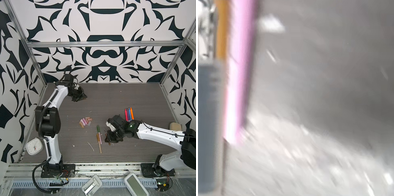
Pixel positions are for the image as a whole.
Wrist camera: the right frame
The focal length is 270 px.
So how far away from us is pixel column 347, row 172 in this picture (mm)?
154 millimetres
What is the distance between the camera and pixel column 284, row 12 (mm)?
146 millimetres
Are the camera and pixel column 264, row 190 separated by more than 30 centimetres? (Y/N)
N
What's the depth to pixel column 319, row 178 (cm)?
15.9 centimetres
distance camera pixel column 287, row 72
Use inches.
6.0 inches
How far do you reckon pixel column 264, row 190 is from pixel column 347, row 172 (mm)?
49 millimetres
